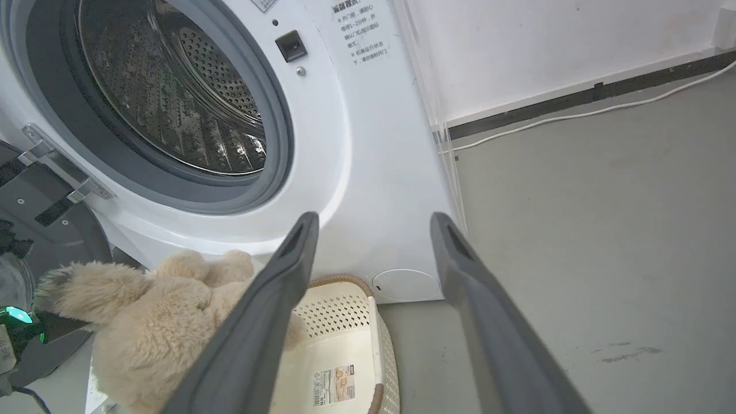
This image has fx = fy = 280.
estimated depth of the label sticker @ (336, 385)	0.496 metres.
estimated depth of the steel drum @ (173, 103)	0.509 metres.
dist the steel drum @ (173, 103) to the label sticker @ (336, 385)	0.591 metres.
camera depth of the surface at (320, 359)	0.543 metres.
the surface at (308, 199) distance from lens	0.386 metres.
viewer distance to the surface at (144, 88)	0.465 metres.
